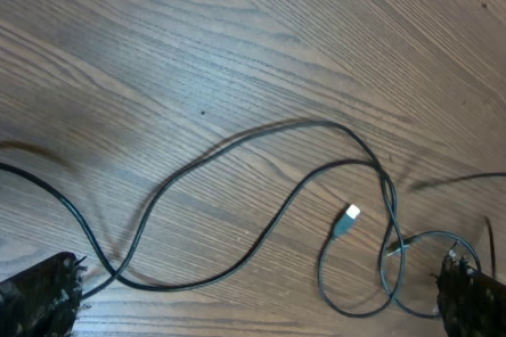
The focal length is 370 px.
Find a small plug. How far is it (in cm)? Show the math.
Location: (347, 219)
Opposite edges: (333, 238), (356, 206)
Apparent size = sqrt((356 - 333)**2 + (238 - 206)**2) = 39 px
True size ~ 4.8 cm
Distance = focal length * true size / apparent size = 370 * 4.8 / 39 = 45.5 cm
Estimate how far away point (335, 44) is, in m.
0.40
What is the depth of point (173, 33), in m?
0.33
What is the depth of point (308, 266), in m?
0.43
